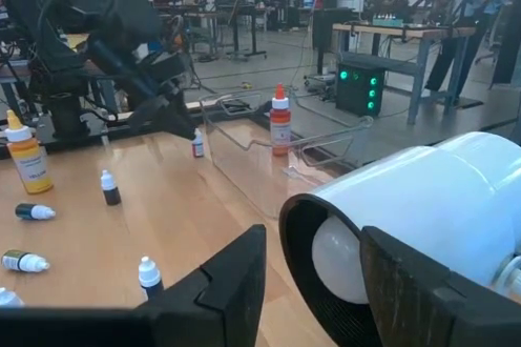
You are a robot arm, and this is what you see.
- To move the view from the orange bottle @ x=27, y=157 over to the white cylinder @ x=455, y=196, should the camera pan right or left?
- right
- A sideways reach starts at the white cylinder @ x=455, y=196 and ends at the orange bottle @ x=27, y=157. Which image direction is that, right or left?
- left
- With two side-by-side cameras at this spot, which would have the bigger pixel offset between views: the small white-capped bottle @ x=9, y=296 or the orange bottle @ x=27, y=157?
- the small white-capped bottle
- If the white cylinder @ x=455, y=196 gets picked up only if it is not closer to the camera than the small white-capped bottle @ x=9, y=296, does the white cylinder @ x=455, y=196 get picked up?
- no
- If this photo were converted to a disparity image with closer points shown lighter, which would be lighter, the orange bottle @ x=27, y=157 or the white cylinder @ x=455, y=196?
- the white cylinder
